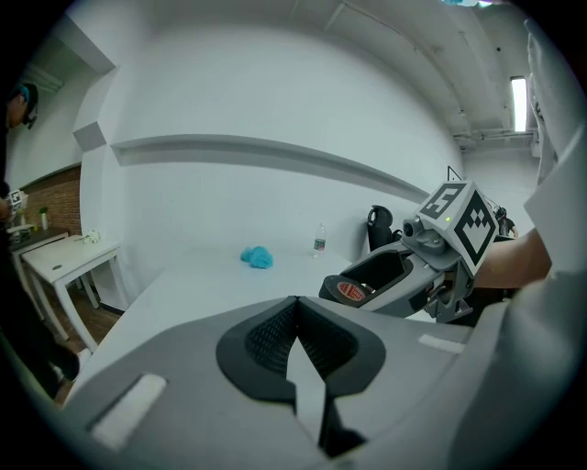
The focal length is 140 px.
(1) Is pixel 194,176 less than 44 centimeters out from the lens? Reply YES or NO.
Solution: NO
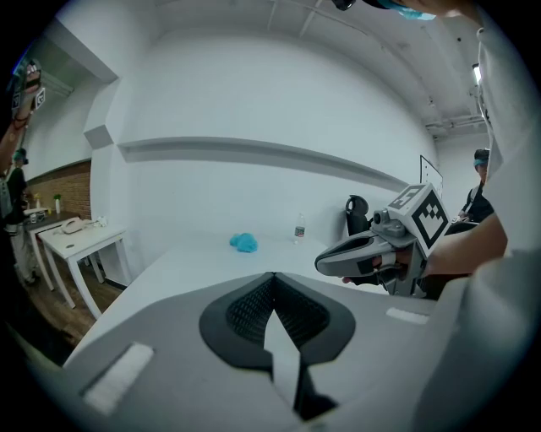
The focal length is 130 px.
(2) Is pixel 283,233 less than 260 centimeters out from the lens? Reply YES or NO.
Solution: YES
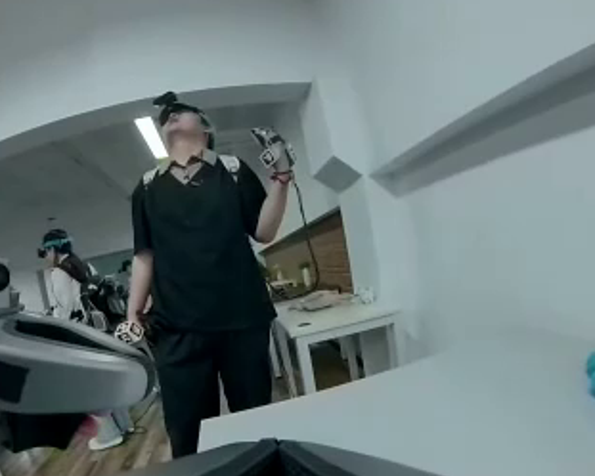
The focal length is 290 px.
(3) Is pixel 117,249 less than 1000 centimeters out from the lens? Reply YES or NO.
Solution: YES
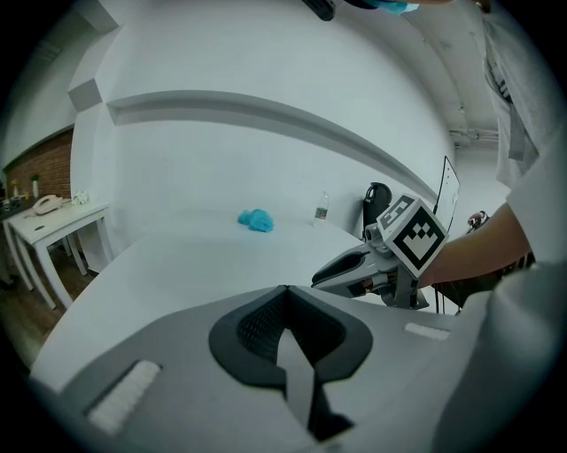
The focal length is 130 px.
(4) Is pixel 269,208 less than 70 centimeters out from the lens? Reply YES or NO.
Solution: NO
